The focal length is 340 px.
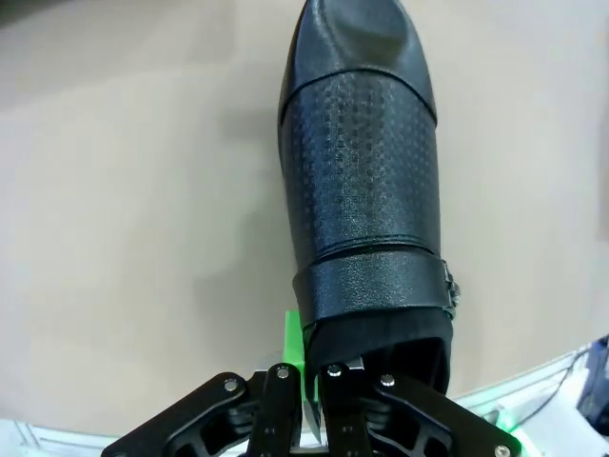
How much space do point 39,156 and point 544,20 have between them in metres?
0.409

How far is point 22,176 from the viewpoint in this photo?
18.0 centimetres

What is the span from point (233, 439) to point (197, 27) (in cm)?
21.6

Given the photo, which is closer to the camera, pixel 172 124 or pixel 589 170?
pixel 172 124

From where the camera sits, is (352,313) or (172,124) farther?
(172,124)

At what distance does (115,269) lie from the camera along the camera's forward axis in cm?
20.4

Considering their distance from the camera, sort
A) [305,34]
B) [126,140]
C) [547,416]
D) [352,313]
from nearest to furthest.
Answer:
[352,313] < [305,34] < [126,140] < [547,416]

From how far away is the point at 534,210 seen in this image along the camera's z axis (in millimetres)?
239

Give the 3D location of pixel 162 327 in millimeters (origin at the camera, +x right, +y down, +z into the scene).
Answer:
(-99, 64, 216)

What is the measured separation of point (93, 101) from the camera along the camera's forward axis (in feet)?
0.588

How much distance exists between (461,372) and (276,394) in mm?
232

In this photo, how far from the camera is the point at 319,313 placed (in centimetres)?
10.9

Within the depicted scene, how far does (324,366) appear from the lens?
0.104 meters

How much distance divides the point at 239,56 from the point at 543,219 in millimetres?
263

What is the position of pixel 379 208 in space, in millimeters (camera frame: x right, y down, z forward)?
(24, -8, 114)

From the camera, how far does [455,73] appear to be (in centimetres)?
20.7

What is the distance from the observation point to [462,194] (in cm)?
22.6

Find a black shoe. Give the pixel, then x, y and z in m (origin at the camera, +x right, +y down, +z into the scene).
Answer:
[366,162], at (0.021, -0.025, 0.117)
